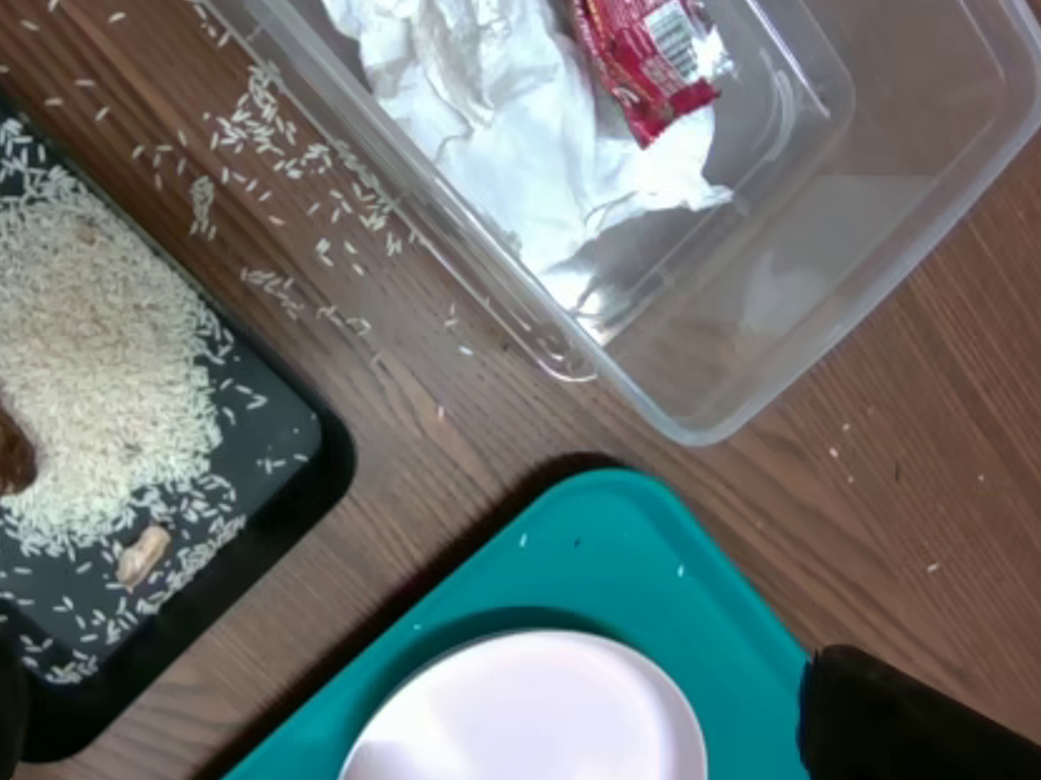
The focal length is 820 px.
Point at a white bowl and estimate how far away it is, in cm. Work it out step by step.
Pixel: (533, 741)
Endpoints: (362, 734), (701, 734)
Size in pixels = 701 - 362 = 339 px
Physical size ≈ 16.6 cm
Distance = focal length * physical size / size in pixels = 820 * 16.6 / 339 = 40.2 cm
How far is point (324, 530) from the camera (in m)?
0.36
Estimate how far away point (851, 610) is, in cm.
42.6
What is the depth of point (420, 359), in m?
0.35
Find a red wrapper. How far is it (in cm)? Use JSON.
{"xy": [645, 31], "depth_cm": 31.4}
